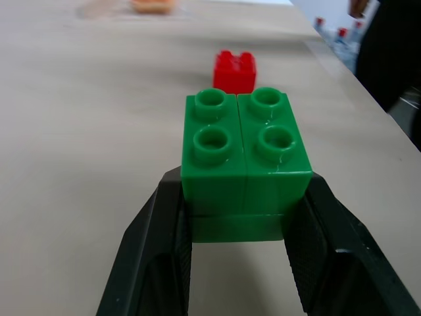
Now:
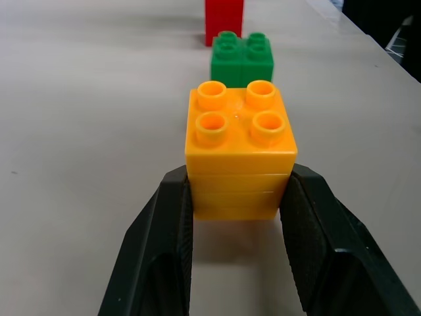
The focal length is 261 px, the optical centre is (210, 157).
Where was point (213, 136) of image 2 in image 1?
moved
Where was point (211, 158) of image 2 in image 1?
moved
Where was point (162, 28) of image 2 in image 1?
[166, 92]
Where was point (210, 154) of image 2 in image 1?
moved
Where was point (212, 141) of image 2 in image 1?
moved
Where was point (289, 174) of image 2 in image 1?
on the gripper
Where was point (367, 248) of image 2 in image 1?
on the gripper
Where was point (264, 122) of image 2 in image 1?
moved
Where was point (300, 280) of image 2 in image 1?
on the gripper
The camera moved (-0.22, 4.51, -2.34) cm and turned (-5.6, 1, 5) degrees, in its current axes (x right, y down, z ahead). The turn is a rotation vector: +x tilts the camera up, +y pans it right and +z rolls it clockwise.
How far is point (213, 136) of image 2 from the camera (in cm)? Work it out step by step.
In image 1: it moved, so can't triangulate
Depth by eye: about 7.4 cm
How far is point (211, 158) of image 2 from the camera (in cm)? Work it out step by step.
In image 1: it moved, so can't triangulate
Depth by eye: about 7.5 cm
